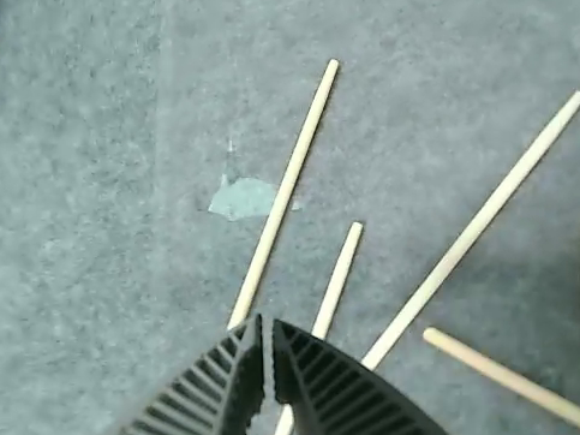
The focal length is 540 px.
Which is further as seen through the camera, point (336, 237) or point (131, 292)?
point (131, 292)

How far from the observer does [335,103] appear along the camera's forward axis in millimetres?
246

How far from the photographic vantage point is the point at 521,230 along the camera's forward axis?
20.0 cm

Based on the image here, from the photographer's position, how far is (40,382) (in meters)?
0.27

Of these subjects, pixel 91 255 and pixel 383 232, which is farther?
pixel 91 255

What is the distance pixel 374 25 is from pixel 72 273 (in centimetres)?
19.0

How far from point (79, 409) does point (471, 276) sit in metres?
0.19

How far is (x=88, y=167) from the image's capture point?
0.29 meters

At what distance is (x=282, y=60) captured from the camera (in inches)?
10.40

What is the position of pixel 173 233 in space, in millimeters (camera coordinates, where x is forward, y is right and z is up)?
(260, -55, -8)

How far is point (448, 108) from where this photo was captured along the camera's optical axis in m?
0.23

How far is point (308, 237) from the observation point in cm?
23.3

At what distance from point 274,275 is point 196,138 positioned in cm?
8.4

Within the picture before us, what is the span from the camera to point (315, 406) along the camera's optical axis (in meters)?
0.10

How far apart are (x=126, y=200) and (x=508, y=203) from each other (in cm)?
18.0

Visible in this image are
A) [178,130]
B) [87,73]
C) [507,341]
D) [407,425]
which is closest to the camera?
[407,425]

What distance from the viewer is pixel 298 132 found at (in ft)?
0.82

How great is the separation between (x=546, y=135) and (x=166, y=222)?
0.561 feet

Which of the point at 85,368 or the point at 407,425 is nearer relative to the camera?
the point at 407,425

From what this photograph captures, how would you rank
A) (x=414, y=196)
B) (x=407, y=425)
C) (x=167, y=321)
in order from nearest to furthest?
(x=407, y=425)
(x=414, y=196)
(x=167, y=321)

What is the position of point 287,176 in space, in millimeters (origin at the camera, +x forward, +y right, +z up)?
(243, -1, 18)

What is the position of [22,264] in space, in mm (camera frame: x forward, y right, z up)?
(292, -142, -25)

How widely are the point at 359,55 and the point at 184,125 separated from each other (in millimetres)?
93
